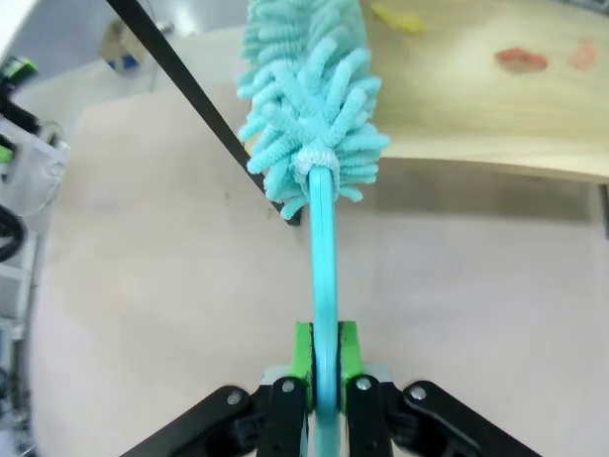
- camera proximity pixel x=226, y=7 vs pixel x=36, y=261: pixel x=36, y=261
- distance camera to pixel x=449, y=311 (centimeters): 35
- pixel x=429, y=303 depth from viewpoint (centimeters): 35
- pixel x=144, y=301 camera range (centimeters): 41
